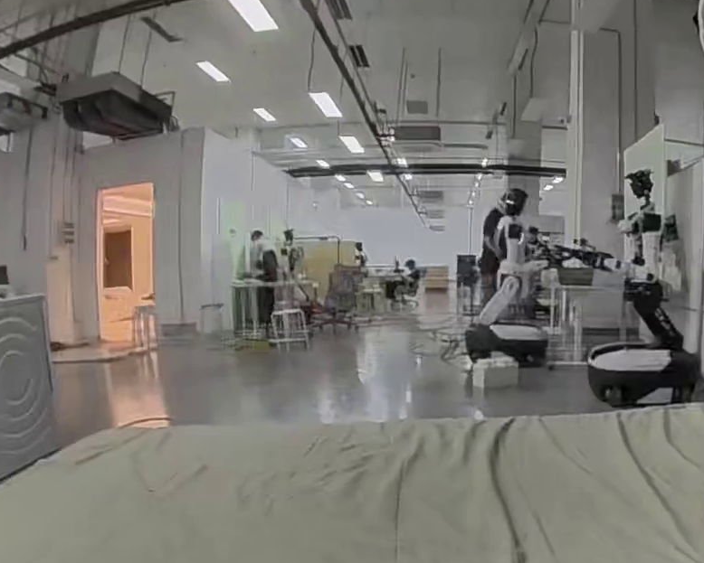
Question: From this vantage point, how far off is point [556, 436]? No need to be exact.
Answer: 1.02 meters

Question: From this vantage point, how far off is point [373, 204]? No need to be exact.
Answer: 7.49 meters

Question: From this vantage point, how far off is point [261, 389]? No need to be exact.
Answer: 4.15 meters

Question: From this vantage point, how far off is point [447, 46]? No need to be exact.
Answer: 7.49 meters

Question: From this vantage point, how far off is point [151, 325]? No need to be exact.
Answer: 6.96 meters

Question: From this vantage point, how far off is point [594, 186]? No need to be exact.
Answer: 5.63 meters

